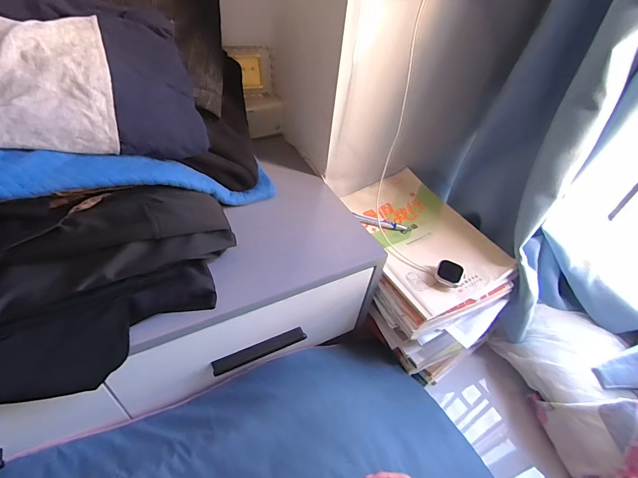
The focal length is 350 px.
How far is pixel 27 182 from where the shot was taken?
371 mm

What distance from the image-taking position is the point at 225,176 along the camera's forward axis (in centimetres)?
53.6

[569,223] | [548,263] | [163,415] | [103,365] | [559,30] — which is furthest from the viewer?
[569,223]

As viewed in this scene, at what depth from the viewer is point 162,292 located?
0.416 metres

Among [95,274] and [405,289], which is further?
[405,289]

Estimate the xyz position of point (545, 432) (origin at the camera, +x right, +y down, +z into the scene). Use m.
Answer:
(0.388, 0.332, 0.597)

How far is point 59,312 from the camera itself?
35.8cm

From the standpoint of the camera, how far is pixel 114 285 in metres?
0.383

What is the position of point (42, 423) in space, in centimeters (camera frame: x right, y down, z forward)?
(-34.3, 23.0, 42.4)

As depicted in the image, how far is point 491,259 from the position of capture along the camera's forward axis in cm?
60.6

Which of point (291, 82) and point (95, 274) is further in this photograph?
point (291, 82)

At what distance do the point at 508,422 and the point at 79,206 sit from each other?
0.794m

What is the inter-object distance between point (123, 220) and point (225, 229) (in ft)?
0.399

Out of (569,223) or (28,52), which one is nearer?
(28,52)

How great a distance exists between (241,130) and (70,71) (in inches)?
10.09

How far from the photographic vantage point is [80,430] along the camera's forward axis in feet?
1.467

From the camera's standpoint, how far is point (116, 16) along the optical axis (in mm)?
480

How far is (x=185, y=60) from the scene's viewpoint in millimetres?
543

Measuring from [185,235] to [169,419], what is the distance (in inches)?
9.66

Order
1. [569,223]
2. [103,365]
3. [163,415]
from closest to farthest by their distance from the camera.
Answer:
1. [103,365]
2. [163,415]
3. [569,223]

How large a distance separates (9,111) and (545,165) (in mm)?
679

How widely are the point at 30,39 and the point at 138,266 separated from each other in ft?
0.903

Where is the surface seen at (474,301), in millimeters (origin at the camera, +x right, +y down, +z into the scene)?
(248, 101, 563)
